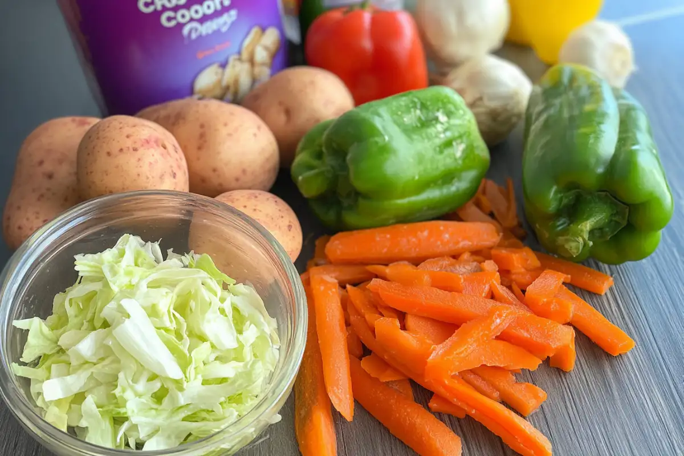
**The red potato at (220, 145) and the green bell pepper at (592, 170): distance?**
18.7 centimeters.

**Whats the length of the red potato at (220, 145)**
7.3 centimeters.

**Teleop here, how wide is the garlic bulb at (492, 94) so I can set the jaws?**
4.7 centimeters.

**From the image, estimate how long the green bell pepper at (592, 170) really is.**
10.4 centimeters.

